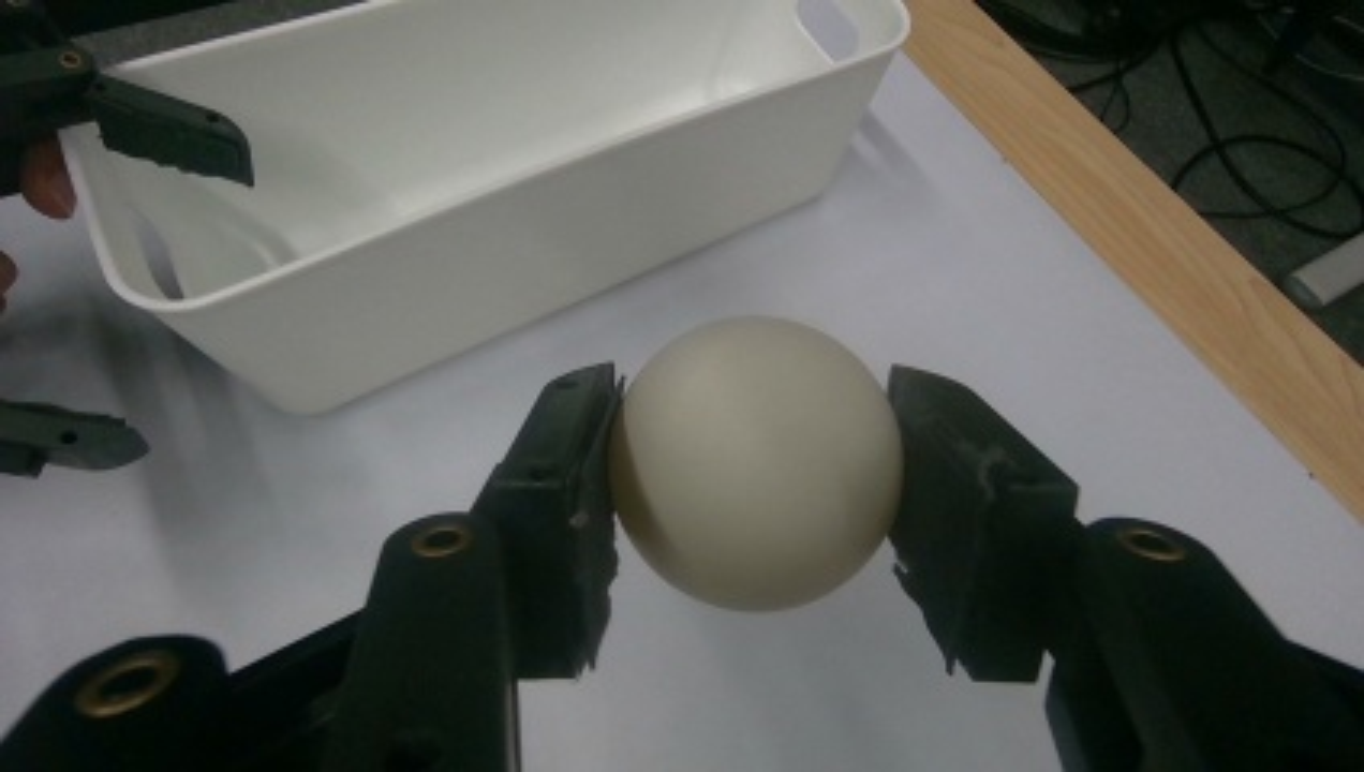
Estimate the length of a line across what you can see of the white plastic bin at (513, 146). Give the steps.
Physical size ≈ 25.7 cm
Edge pixels: (105, 266), (880, 75)
Size in the image = sqrt((880 - 105)^2 + (266 - 75)^2) = 798 px
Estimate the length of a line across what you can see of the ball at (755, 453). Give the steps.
Physical size ≈ 3.8 cm
Edge pixels: (755, 320), (755, 609)
Size in the image = 609 - 320 = 289 px
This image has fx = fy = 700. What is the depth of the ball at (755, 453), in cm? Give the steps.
Depth = focal length * physical size / size in the image = 700 * 3.8 / 289 = 9.2 cm
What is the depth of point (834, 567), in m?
0.086
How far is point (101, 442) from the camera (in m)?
0.166
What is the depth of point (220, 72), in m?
0.233
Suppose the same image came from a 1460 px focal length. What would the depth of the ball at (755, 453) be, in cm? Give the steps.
Depth = focal length * physical size / size in the image = 1460 * 3.8 / 289 = 19.2 cm
